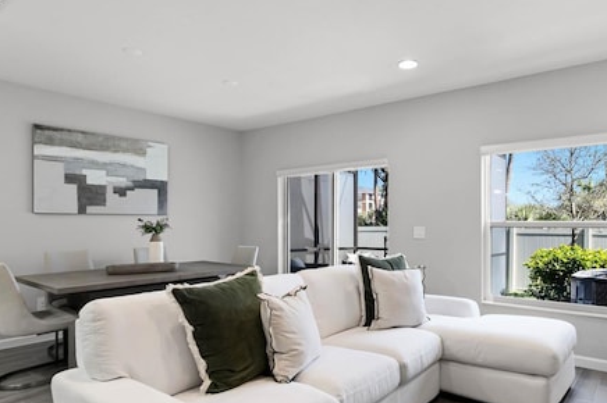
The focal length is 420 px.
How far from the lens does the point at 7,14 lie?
2.99 metres

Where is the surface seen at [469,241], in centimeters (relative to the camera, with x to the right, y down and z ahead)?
(162, 39, 389)

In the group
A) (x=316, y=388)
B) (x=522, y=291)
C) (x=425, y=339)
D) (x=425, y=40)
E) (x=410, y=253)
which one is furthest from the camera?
(x=410, y=253)

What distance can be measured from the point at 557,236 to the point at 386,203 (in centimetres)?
182

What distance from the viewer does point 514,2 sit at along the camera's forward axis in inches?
95.8

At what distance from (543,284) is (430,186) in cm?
142

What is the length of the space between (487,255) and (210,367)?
2925 mm

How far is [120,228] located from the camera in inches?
200

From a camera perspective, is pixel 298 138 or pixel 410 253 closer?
pixel 410 253

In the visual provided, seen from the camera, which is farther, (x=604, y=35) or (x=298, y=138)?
(x=298, y=138)

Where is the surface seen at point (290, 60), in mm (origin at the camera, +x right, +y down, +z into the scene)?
(-89, -1155, 3555)

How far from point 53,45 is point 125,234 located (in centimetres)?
227

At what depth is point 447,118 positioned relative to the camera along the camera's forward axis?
4.13 meters

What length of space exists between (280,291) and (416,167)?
247cm

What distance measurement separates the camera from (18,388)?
3.21 m

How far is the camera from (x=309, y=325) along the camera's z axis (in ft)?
7.20

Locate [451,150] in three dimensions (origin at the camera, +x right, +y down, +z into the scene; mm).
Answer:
(1492, -504, 4074)

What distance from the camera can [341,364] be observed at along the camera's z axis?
211 cm

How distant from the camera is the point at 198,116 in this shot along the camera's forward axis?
18.2ft

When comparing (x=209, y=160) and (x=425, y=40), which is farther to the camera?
(x=209, y=160)

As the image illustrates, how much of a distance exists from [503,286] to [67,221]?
4.49 m

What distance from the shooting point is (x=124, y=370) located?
1.77 metres

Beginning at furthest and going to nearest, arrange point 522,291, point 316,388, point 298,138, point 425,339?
1. point 298,138
2. point 522,291
3. point 425,339
4. point 316,388
